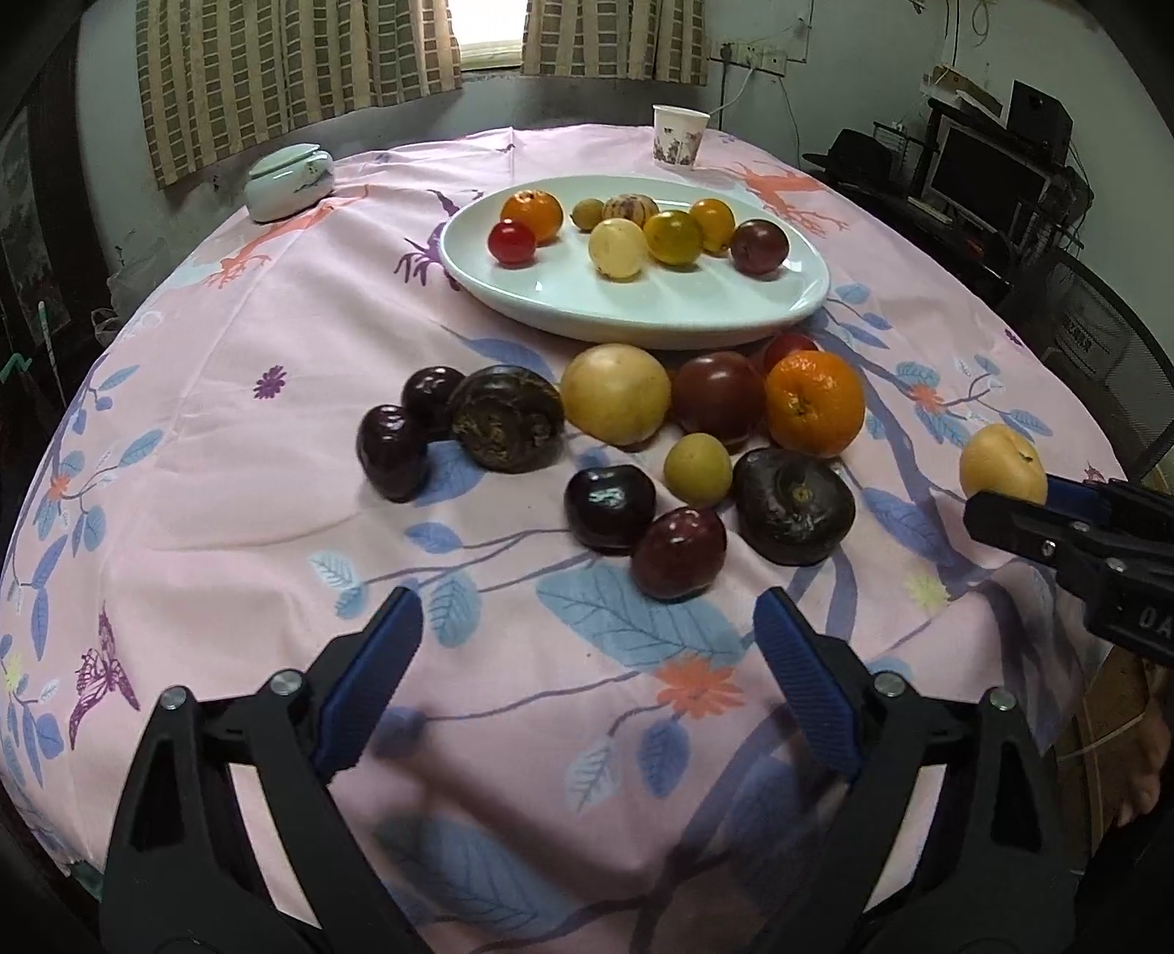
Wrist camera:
Operator: Which is longer, physically speaking: the dark cherry-like fruit near (679, 558) or the paper cup?
Robot: the paper cup
Operator: Which way across the photo must the white jar be dragged so that it reaches the paper cup? Answer right or left.
Robot: right
Operator: So to get the paper cup to the dark cherry-like fruit near (679, 558), are we moving it closer to the camera or farther from the camera?
Robot: closer
